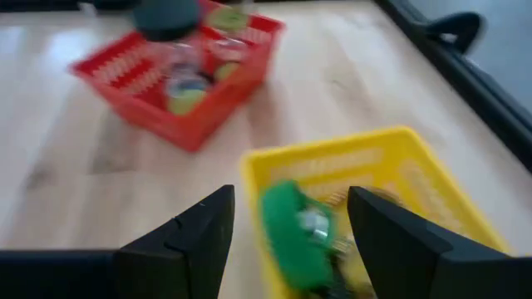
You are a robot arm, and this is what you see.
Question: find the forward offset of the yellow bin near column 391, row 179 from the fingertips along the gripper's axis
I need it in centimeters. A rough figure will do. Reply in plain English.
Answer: Estimated 8 centimetres.

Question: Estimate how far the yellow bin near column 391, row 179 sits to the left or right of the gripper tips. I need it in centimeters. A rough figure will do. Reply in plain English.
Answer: 8 centimetres to the right, roughly.

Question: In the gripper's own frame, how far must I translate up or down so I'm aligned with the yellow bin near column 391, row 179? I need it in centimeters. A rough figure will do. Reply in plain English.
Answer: Move 3 centimetres down.

